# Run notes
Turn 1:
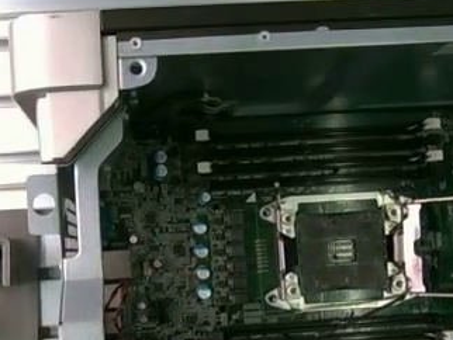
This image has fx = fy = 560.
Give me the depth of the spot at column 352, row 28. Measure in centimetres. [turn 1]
23.4 cm
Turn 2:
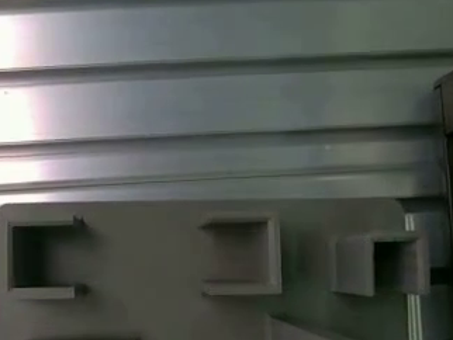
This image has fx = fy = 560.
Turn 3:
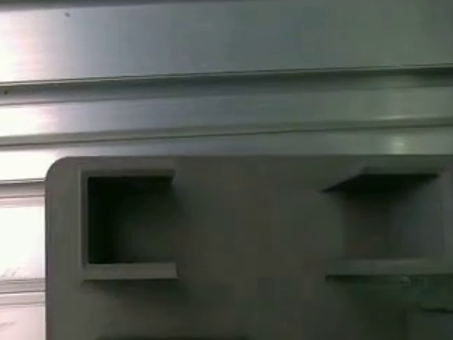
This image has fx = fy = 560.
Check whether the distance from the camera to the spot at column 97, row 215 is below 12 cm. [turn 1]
no
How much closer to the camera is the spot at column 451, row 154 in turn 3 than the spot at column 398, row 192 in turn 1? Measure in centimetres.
14.7 cm
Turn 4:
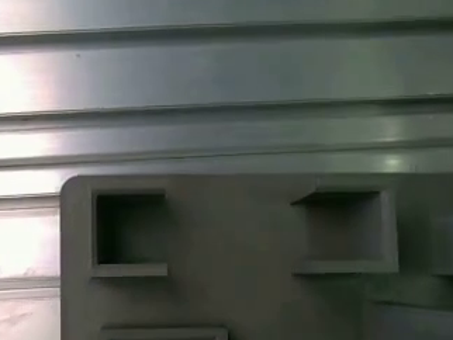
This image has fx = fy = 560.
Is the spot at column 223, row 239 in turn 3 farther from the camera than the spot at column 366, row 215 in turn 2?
no
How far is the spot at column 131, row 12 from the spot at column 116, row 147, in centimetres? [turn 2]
7.4 cm
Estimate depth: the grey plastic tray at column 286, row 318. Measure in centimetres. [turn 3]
21.6 cm
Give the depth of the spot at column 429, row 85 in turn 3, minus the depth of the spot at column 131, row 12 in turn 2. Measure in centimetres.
-5.8 cm
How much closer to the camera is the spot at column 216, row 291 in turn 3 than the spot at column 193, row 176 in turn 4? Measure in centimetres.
5.2 cm
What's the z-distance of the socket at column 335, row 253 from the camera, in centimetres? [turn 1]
37.2 cm
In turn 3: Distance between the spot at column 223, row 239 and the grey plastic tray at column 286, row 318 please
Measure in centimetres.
3.9 cm
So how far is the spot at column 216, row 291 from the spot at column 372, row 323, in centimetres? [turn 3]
6.2 cm
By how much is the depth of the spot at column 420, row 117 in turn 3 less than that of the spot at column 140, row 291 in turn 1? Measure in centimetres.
10.2 cm
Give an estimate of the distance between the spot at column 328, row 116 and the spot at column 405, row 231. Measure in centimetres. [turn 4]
6.7 cm
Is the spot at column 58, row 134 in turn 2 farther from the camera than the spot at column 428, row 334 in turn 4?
yes
